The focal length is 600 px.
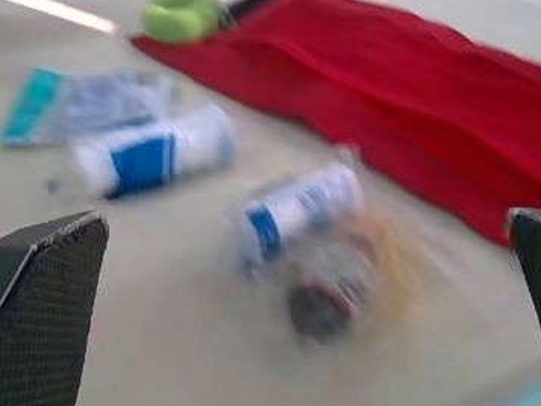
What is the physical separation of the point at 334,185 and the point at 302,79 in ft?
0.392

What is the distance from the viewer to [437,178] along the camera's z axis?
313mm

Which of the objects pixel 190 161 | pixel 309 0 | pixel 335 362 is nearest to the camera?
pixel 335 362

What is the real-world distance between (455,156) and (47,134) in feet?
0.752

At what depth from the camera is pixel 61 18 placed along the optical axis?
0.449m

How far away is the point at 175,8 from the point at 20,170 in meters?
0.188

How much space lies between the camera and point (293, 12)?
452mm

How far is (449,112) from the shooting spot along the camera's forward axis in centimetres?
35.7

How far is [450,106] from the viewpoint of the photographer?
361 mm

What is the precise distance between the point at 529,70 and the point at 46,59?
330mm

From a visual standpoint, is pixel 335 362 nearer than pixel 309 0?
Yes

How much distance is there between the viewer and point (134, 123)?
335mm

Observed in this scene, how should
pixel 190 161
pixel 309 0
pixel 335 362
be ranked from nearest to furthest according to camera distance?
pixel 335 362 < pixel 190 161 < pixel 309 0

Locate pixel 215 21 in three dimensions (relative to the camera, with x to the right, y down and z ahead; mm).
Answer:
(-39, -130, 421)

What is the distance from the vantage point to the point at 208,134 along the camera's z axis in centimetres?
31.1

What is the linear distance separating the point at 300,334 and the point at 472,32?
0.334 m

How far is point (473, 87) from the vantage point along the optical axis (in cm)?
38.4

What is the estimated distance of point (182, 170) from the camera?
1.002 feet

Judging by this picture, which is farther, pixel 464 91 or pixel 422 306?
pixel 464 91

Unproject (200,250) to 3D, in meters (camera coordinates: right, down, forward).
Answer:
(-0.033, 0.022, 0.274)

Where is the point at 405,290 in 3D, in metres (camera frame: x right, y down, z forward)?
(0.056, 0.036, 0.250)

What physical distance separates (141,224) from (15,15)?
264 millimetres

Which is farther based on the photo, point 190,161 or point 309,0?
point 309,0
